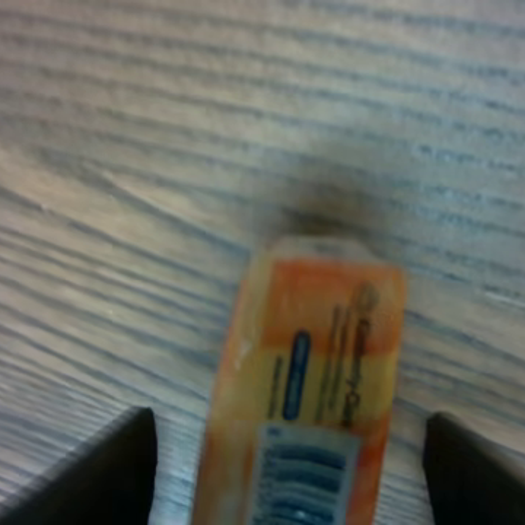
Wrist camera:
To face the small rectangular orange sachet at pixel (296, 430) head-on, the hand should translate 0.1 cm to the right and 1.9 cm up.
